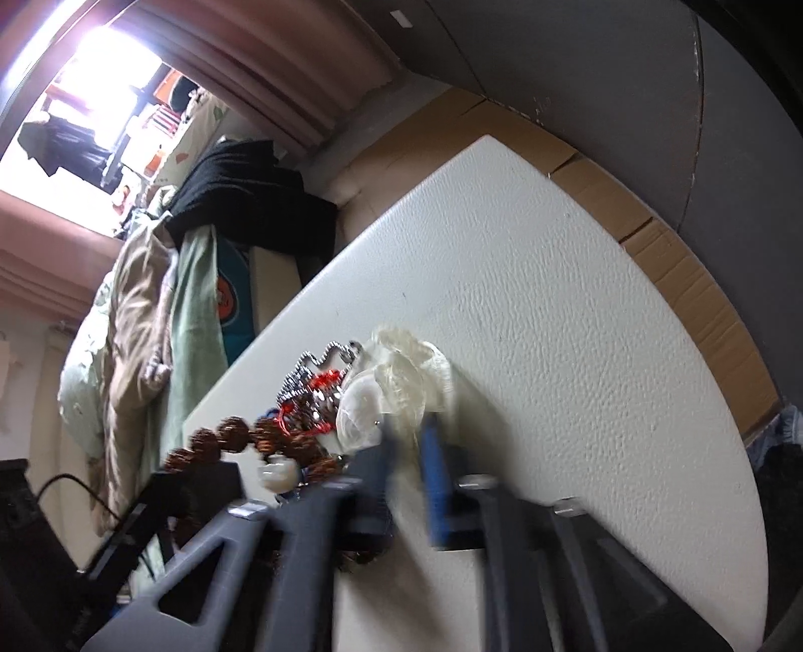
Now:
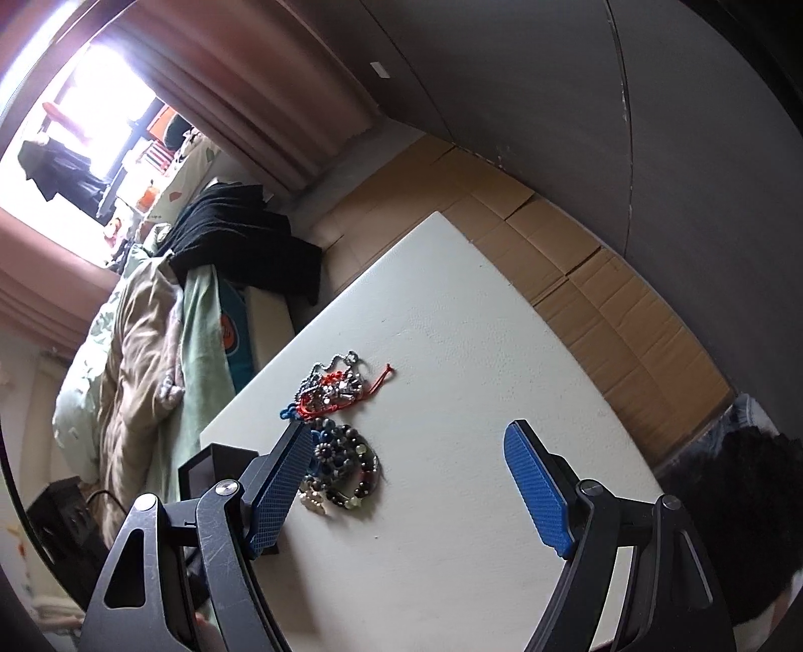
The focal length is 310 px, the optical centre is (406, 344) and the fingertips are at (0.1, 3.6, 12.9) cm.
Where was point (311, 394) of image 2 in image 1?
[297, 401]
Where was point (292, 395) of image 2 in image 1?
[274, 395]
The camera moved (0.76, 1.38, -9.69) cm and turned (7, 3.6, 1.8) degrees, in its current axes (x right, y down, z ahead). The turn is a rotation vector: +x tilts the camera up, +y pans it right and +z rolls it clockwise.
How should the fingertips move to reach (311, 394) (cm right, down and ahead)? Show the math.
Match in image 1: (297, 401)
Lens distortion: small
Corrected for the turn = (297, 401) rotated by (-7, -3.6, -1.8) degrees = (273, 447)
Disparity in y = 447 - 394 = 53 px
Pixels from centre = 447 - 344 = 103 px
Depth = (focal length * move down - pixels from centre * move ahead) / disparity = (310 * 1.38 - 103 * (-9.69)) / 53 = (427.8 - (-998.07)) / 53 = 1425.87 / 53 = 26.9 cm
Right of the camera ≈ -8.6 cm
Down from the camera ≈ 4.5 cm
From the fingertips = (right, down, depth) - fingertips = (-8.6, 4.5, 26.9) - (0.1, 3.6, 12.9) = (-8.7, 0.9, 14.0) cm
Would closing now pinch that exact spot? no
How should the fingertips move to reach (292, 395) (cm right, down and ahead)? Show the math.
Match in image 1: (274, 395)
Lens distortion: small
Corrected for the turn = (274, 395) rotated by (-7, -3.6, -1.8) degrees = (248, 442)
Disparity in y = 442 - 395 = 47 px
Pixels from centre = 442 - 344 = 98 px
Depth = (focal length * move down - pixels from centre * move ahead) / disparity = (310 * 1.38 - 98 * (-9.69)) / 47 = (427.8 - (-949.62)) / 47 = 1377.42 / 47 = 29.3 cm
Right of the camera ≈ -11.5 cm
Down from the camera ≈ 5.1 cm
From the fingertips = (right, down, depth) - fingertips = (-11.5, 5.1, 29.3) - (0.1, 3.6, 12.9) = (-11.6, 1.5, 16.4) cm
Would closing now pinch that exact spot? no
